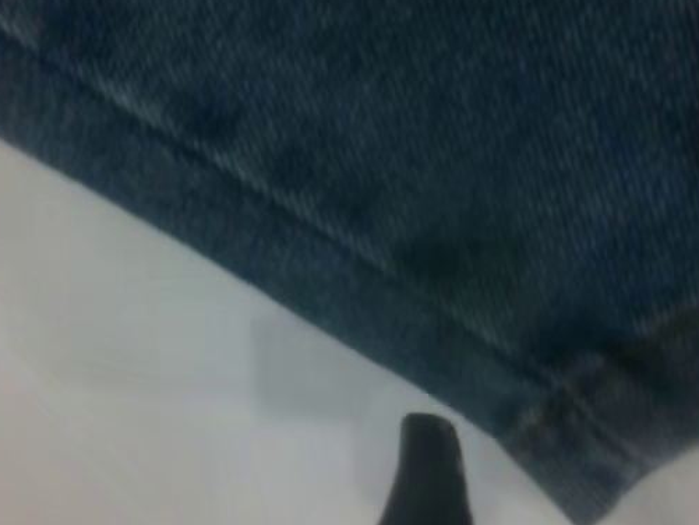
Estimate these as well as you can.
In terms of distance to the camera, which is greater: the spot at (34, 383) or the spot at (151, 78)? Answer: spot at (34, 383)
